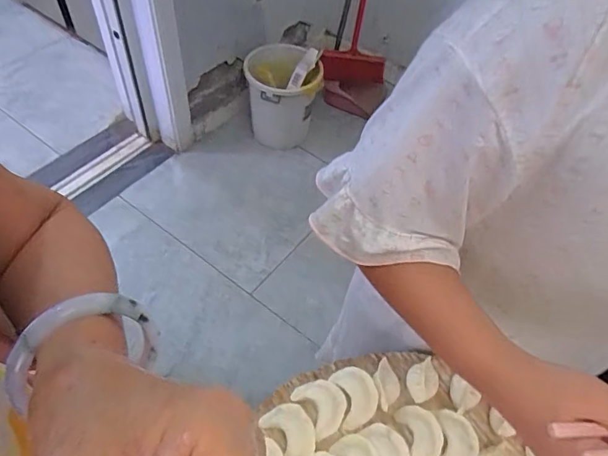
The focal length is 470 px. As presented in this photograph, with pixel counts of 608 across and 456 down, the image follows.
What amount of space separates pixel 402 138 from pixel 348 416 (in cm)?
31.4

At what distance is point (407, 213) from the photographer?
0.356 metres

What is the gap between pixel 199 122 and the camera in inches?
67.93

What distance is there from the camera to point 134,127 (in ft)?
5.691

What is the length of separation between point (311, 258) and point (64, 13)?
1.506 metres

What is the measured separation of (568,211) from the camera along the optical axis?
31.6cm

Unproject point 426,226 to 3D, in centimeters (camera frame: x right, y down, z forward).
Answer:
(9.5, -0.1, 36.2)

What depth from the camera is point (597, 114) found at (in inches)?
10.52

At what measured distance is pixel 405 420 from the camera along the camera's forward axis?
1.617 ft

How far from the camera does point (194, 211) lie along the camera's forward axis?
1574mm

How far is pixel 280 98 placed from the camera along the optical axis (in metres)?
1.508

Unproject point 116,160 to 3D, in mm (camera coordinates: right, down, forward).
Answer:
(-699, -253, 1747)

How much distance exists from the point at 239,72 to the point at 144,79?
33.2cm

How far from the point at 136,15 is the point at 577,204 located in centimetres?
128.9

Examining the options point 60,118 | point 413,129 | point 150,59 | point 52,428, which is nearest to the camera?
point 52,428

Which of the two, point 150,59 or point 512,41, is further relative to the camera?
point 150,59

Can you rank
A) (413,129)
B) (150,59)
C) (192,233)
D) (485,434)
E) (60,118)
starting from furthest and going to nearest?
1. (60,118)
2. (192,233)
3. (150,59)
4. (485,434)
5. (413,129)

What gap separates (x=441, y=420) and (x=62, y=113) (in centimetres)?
186.3

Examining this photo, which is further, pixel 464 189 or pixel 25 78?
pixel 25 78

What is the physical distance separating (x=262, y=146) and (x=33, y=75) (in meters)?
1.077

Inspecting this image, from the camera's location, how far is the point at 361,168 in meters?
0.380

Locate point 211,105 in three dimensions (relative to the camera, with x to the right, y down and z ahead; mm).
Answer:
(-352, -468, 1784)
